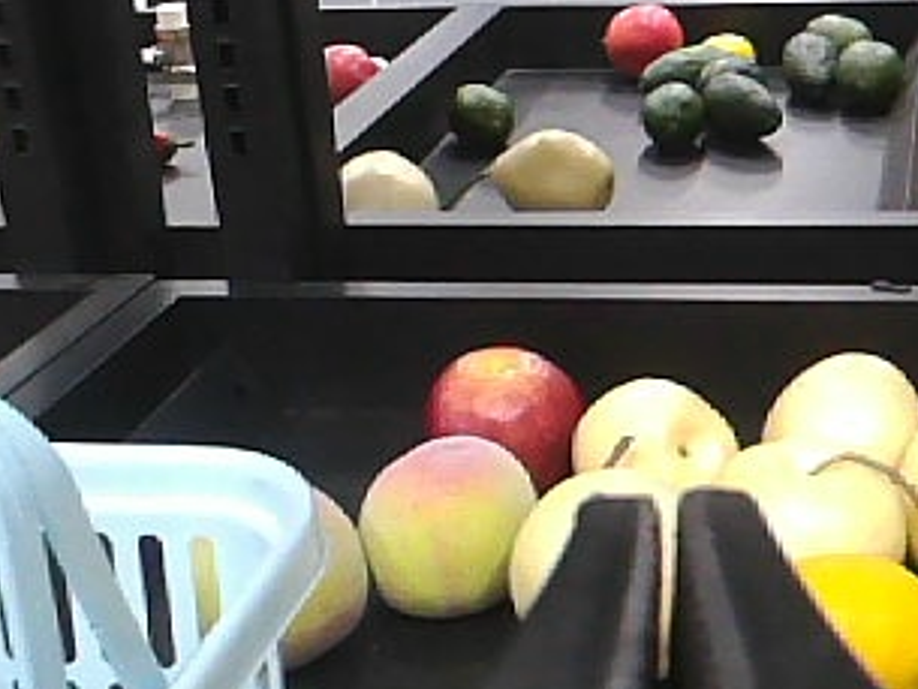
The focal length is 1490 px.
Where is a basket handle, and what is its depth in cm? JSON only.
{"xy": [31, 500], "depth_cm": 29.3}
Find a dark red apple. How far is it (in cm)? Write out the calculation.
Position in the image: (645, 34)
Edges: (609, 56), (674, 12)
Apparent size = sqrt((674 - 609)^2 + (56 - 12)^2) = 78 px
Physical size ≈ 8.0 cm
Distance = focal length * physical size / apparent size = 1490 * 8.0 / 78 = 152.8 cm
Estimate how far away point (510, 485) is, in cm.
64.5
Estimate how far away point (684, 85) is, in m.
1.290
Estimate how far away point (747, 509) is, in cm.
11.3
